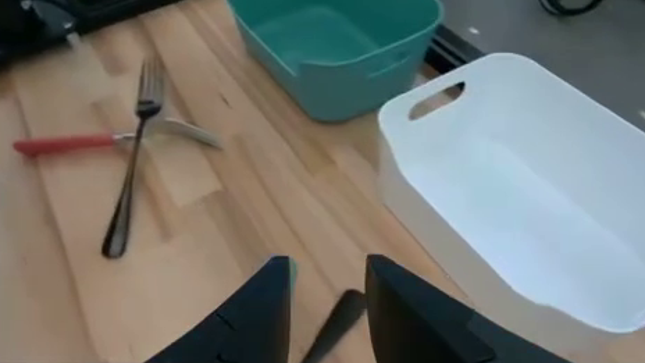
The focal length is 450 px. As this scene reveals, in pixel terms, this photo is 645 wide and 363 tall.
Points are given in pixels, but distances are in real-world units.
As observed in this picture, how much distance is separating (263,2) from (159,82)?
0.145m

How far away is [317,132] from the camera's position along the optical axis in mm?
420

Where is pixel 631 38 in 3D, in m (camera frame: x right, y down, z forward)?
(1.206, -0.559, 1.863)

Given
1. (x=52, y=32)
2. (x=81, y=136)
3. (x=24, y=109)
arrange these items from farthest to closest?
(x=52, y=32) → (x=24, y=109) → (x=81, y=136)

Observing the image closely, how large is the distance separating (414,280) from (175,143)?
1.183 feet

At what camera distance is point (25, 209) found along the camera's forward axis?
0.365m

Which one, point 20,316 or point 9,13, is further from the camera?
point 9,13

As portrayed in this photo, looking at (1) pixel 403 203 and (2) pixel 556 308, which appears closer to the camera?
(2) pixel 556 308

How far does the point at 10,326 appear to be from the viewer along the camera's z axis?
0.301 m

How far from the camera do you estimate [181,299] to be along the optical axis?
1.036 feet

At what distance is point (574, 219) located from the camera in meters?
0.357

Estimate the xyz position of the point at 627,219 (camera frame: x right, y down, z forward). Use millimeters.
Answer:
(214, 27, 331)

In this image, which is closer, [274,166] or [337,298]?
[337,298]

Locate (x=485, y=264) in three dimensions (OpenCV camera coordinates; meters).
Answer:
(0.097, 0.050, 0.276)

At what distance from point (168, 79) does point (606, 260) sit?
42.3 centimetres

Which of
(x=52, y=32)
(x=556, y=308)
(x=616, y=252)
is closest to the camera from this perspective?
(x=556, y=308)

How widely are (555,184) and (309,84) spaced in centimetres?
21.1

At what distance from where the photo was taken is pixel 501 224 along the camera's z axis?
35.3 cm

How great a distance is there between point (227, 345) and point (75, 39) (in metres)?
0.552

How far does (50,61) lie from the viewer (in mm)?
493

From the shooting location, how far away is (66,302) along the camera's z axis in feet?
1.027

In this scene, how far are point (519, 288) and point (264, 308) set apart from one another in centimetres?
22.5

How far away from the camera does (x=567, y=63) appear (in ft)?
5.821
